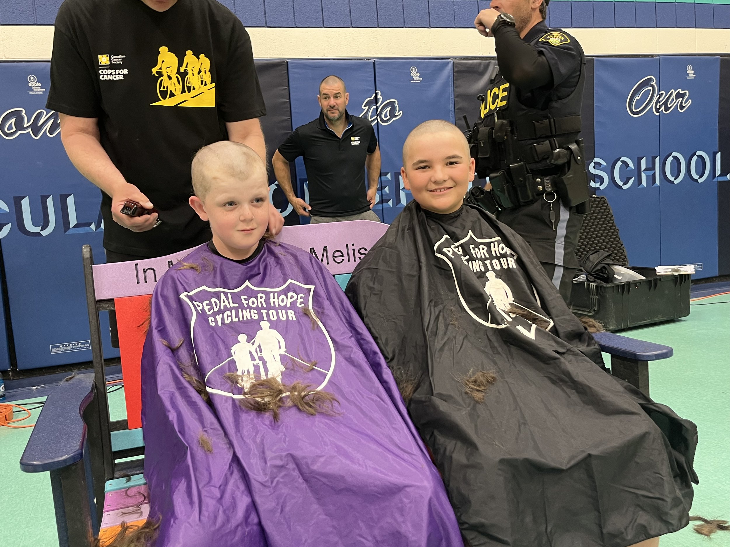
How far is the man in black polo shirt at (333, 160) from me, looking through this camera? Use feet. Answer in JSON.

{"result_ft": 14.4}

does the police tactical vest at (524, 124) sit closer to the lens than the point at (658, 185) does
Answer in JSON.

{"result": true}

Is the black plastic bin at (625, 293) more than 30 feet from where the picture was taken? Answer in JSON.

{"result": false}

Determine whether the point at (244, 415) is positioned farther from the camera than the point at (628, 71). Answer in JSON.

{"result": false}

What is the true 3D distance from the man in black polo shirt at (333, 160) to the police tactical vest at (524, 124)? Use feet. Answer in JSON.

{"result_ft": 4.6}

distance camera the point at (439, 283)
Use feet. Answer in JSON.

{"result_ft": 8.2}

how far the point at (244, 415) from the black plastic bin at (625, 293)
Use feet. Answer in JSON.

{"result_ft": 8.9}

